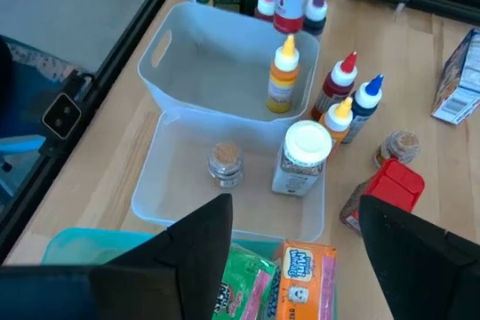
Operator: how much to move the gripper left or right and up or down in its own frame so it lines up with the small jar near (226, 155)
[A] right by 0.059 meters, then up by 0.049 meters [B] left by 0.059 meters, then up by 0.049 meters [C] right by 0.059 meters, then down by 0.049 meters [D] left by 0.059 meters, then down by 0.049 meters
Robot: [D]
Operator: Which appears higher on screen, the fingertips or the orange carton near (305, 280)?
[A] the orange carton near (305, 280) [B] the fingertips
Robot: [B]
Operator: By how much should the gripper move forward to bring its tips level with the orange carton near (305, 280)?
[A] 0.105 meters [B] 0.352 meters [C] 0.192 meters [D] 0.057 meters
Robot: [D]
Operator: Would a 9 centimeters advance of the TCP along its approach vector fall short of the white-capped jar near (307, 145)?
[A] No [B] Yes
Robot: [B]
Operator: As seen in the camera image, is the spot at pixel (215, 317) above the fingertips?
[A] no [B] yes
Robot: [A]
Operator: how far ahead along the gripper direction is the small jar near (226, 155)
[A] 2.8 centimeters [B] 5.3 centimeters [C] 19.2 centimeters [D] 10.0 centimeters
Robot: [C]
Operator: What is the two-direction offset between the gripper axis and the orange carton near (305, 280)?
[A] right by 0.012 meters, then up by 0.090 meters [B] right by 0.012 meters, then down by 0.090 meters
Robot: [B]
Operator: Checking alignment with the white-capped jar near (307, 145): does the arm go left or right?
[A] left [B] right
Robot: [B]
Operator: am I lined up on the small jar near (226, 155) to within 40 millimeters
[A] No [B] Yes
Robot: [A]
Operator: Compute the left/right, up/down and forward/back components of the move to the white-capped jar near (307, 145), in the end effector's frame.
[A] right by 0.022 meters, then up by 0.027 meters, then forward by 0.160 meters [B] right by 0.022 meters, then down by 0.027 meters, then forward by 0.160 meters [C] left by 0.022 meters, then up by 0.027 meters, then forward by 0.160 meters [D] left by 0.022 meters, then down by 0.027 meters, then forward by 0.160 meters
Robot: [B]
